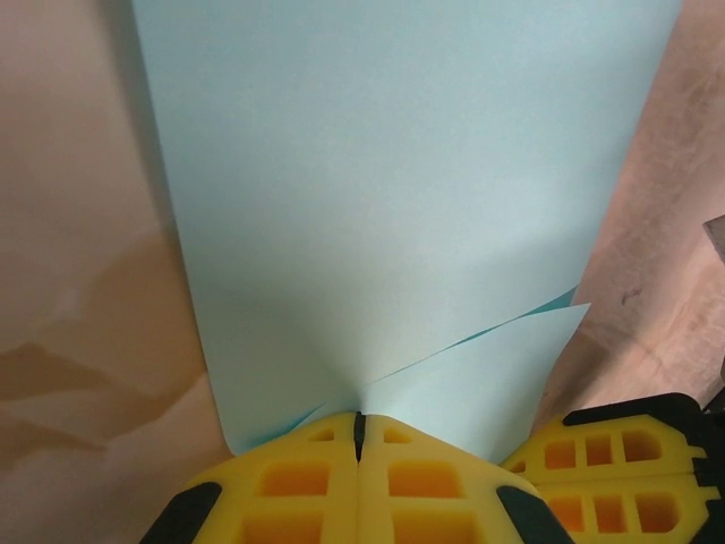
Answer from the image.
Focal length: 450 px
Operator: Is the spot at (568, 115) farther from the camera than the spot at (600, 356), or is it the other way around? Tell me briefly.
Robot: Probably the spot at (600, 356).
Operator: Verify: the spot at (708, 211) has smaller depth from the camera than the spot at (432, 177).
Robot: no
Operator: Depth of the spot at (304, 175) from the viewer? Tell me briefly.
Robot: Estimated at 6.4 centimetres.
Operator: From this vantage point, how far off is the spot at (351, 82)? Tell me briefly.
Robot: Somewhere near 6.2 centimetres.
Operator: depth from camera for the spot at (244, 111)
Tell me briefly.
Robot: That's 5.6 centimetres.
Operator: How far do you reckon the spot at (708, 211) is from the spot at (600, 356)? Tell me briefly.
Robot: That's roughly 7.3 centimetres.
Operator: how far between the spot at (568, 115) and the spot at (351, 82)
Tell me briefly.
Robot: Looks like 5.6 centimetres.
